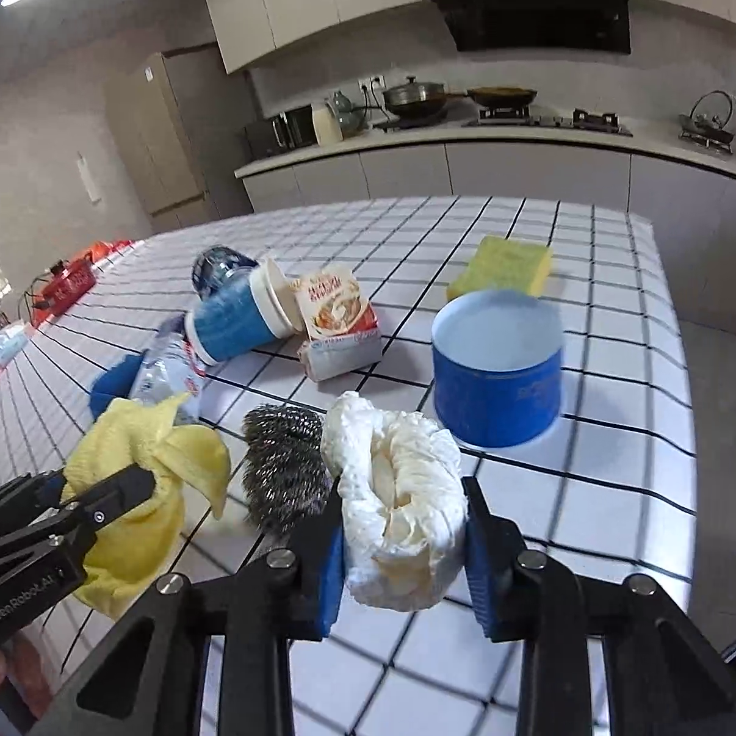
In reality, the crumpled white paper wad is 1.4 in wide.
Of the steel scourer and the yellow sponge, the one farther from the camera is the yellow sponge.
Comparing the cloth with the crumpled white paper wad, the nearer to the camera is the crumpled white paper wad.
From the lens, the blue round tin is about 6.4 in away.
